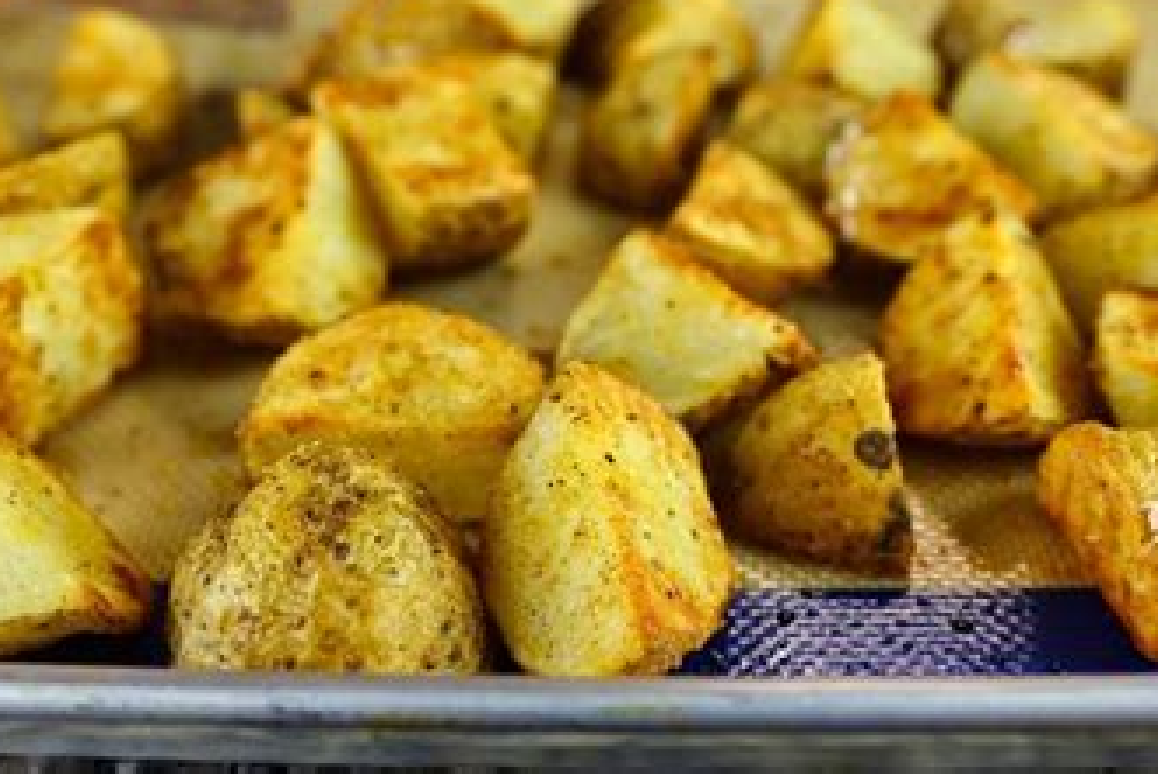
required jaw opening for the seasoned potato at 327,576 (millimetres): 42
